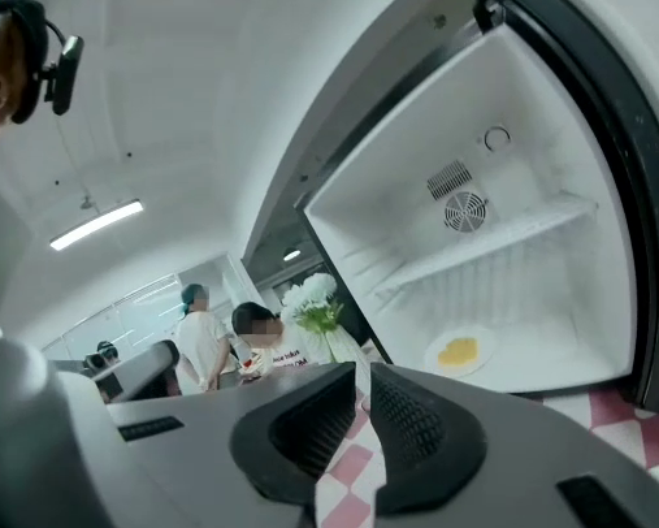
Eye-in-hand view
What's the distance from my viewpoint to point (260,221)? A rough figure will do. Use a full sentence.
Point (260,221) is at a depth of 258 cm.
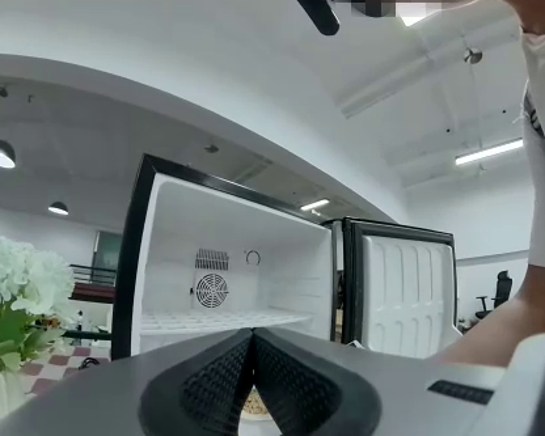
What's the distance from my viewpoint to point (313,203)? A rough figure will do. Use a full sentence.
Point (313,203) is at a depth of 474 cm.
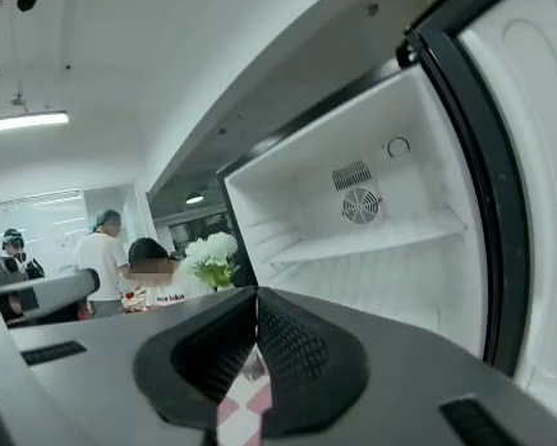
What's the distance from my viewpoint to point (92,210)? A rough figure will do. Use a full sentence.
Point (92,210) is at a depth of 245 cm.
